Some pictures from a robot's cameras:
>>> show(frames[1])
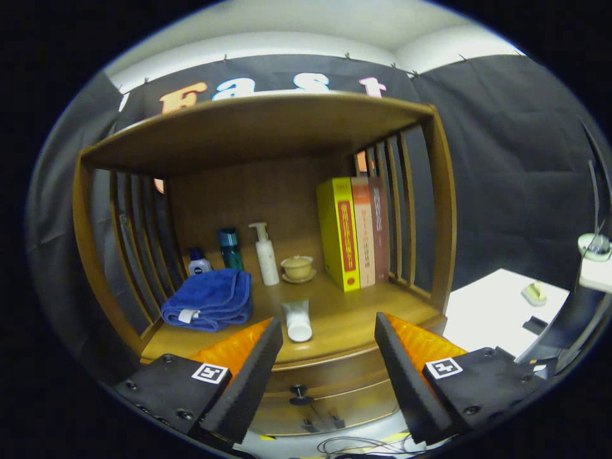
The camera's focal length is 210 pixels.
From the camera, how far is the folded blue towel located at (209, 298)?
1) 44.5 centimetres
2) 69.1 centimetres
1
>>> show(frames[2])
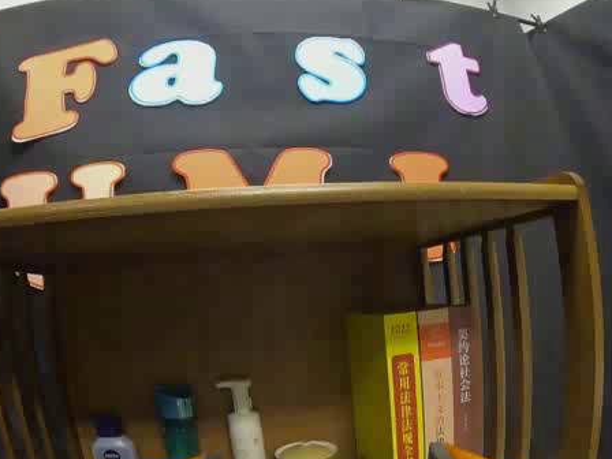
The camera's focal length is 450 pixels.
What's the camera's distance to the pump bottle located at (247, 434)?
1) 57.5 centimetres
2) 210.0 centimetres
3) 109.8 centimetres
1
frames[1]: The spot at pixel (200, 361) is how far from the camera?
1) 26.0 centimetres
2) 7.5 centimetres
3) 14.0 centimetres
2
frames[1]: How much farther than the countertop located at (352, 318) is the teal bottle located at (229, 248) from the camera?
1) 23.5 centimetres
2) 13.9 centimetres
1
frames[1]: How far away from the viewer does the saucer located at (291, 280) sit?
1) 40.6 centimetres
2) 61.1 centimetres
2
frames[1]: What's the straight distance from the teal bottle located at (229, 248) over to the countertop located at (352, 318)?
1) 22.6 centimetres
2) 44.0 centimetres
2
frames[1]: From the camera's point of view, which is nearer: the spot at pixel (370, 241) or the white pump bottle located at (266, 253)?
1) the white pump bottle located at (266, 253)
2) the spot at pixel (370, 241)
2
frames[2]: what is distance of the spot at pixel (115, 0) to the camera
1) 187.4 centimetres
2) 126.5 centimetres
2
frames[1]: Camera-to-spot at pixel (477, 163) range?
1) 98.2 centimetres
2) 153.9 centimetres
1
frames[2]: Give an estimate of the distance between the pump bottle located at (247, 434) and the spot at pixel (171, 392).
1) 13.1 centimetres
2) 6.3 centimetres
1
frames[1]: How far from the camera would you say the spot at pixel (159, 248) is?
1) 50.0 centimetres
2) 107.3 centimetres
1
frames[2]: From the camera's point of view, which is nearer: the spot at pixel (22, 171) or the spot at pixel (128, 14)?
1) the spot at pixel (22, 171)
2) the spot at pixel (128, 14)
1
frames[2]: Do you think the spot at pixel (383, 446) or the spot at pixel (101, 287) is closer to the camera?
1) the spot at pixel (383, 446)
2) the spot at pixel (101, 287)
1
